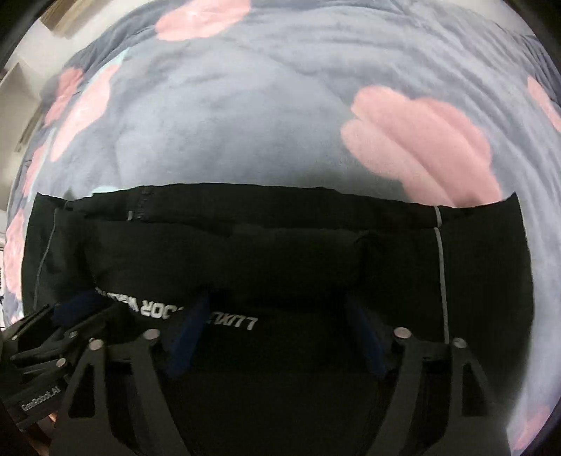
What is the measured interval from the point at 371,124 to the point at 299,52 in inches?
5.40

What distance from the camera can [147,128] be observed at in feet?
0.68

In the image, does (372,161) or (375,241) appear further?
(372,161)

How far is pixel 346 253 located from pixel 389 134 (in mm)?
125

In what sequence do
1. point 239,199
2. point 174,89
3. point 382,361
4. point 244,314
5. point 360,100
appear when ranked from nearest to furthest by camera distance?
point 382,361 < point 244,314 < point 239,199 < point 360,100 < point 174,89

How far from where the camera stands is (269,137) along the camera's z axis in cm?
17.7

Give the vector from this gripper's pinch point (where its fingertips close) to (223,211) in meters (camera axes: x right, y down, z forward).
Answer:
(-0.039, -0.051, 0.011)

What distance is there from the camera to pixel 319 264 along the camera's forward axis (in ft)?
0.35

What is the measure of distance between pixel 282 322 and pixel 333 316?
0.03 m

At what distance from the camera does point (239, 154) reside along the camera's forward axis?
0.18 meters

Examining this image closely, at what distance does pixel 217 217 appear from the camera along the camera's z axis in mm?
140

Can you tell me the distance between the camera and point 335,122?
16.9cm

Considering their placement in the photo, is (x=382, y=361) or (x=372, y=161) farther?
(x=372, y=161)

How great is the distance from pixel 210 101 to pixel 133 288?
0.20m

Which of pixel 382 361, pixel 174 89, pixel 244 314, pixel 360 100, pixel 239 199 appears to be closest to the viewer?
pixel 382 361

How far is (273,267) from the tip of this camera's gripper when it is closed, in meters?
0.03

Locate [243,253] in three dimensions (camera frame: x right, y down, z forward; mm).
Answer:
(-20, 10, 112)

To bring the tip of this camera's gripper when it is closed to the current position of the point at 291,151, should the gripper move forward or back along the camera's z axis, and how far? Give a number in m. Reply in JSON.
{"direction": "forward", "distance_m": 0.043}

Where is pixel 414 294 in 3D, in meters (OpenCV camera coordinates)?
(0.080, 0.036, 0.107)

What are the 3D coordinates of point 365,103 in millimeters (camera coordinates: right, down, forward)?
(81, -124, 167)

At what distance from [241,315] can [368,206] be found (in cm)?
10.4

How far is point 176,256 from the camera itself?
11.6cm

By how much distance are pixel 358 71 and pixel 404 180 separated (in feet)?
0.44

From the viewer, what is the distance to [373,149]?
0.16m

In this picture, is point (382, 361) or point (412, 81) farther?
point (412, 81)

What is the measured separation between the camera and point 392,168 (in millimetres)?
153

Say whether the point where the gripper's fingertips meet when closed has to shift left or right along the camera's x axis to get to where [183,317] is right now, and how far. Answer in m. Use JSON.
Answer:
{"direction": "left", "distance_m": 0.044}
